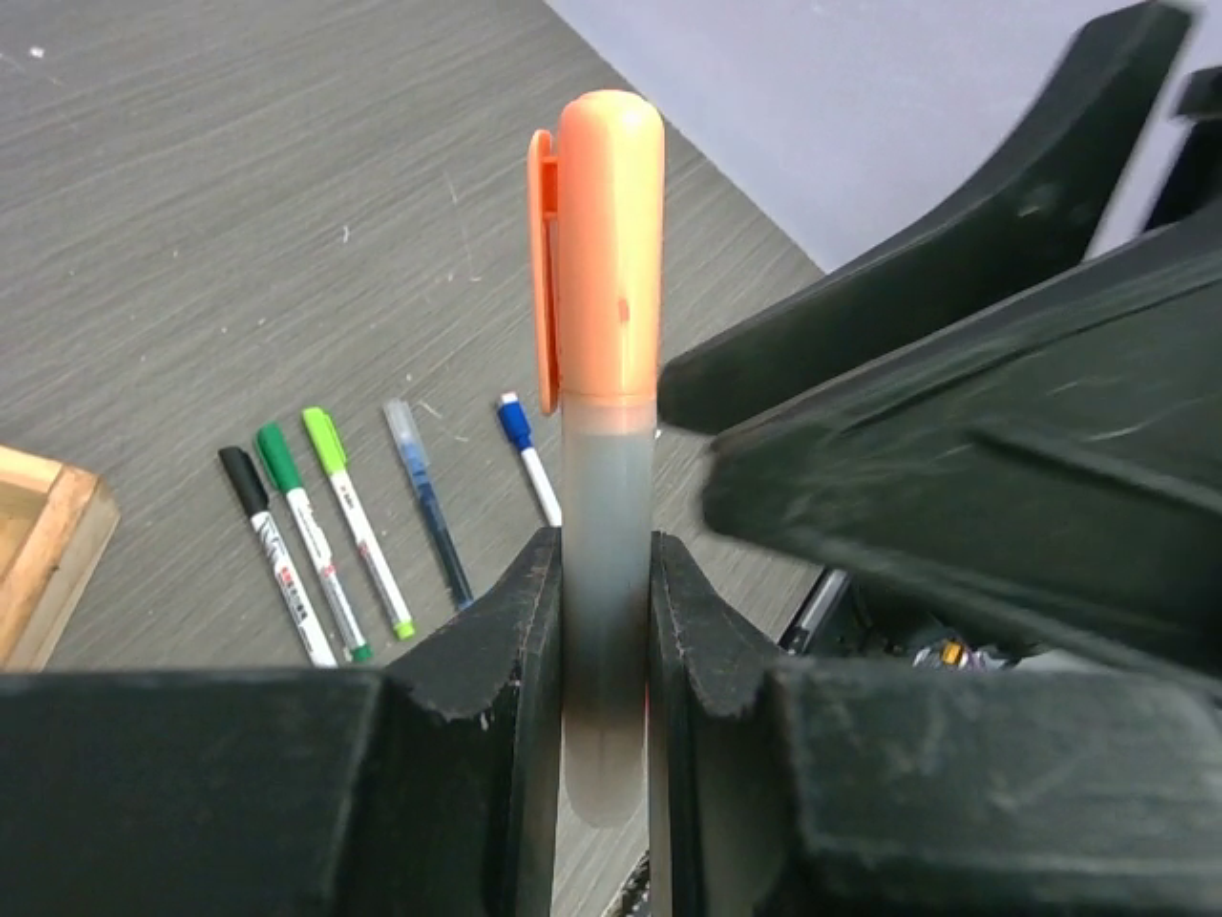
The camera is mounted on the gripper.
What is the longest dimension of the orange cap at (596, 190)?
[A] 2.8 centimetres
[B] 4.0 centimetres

B

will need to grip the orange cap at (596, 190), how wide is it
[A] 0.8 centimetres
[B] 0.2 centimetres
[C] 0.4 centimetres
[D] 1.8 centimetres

D

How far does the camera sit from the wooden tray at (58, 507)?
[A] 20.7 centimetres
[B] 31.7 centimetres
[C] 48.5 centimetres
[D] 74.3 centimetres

B

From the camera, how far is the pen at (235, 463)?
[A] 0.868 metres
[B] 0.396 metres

B

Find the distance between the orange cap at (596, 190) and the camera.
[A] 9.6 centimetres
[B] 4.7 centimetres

A

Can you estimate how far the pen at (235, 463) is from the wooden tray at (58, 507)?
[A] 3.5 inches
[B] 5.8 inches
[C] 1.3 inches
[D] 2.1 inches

A

